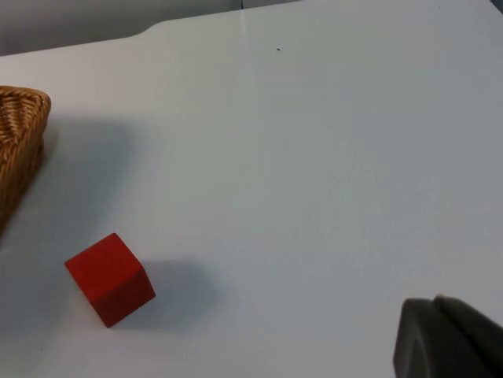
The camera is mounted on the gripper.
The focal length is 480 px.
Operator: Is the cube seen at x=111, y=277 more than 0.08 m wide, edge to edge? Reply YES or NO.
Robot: NO
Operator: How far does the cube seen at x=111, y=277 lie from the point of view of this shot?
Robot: 39.4 cm.
